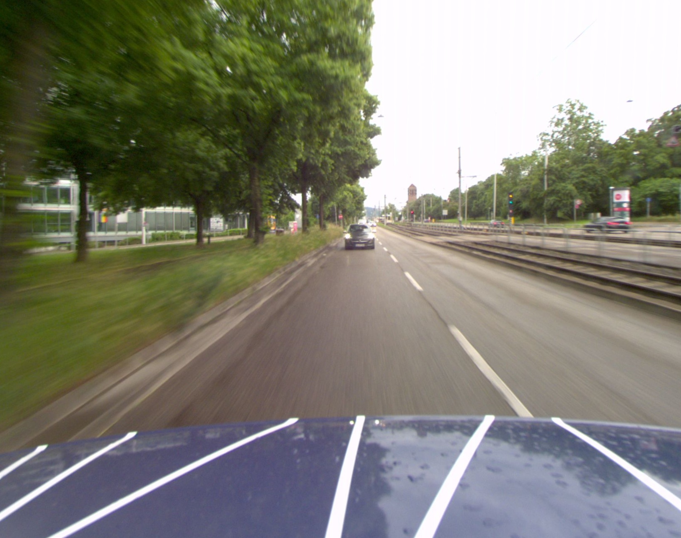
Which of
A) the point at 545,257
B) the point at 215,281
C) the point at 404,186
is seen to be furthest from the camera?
the point at 404,186

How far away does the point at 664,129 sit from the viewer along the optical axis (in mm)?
49161

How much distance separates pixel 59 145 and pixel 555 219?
5475cm

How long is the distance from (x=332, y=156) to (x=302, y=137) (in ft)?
25.2

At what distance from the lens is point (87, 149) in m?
9.92

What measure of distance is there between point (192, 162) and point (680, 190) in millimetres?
49645

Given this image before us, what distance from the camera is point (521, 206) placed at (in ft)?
201

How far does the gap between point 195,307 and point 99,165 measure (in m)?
12.4

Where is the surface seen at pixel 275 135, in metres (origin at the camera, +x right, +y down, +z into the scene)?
(-2.30, -4.82, 13.47)

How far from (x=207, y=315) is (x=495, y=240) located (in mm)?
20748

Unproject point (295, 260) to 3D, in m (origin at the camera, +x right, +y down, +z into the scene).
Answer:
(-1.51, -0.32, 13.22)

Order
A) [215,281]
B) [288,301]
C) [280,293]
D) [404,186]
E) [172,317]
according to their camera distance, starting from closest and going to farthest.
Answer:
1. [172,317]
2. [215,281]
3. [288,301]
4. [280,293]
5. [404,186]

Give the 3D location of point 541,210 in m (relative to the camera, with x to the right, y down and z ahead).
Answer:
(29.11, -8.48, 53.02)

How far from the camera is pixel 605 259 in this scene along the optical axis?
12.0m

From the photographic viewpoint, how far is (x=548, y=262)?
12.8 metres

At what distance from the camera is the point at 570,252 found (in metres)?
14.3

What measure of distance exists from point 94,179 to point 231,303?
1227cm

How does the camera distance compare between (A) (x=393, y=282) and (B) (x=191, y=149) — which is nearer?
(A) (x=393, y=282)

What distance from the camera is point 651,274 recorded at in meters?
9.49

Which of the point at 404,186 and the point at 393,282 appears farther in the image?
the point at 404,186

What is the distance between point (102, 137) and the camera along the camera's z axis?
10.3 metres

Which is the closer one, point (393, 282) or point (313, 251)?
point (393, 282)

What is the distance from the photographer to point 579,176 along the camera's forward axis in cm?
4720
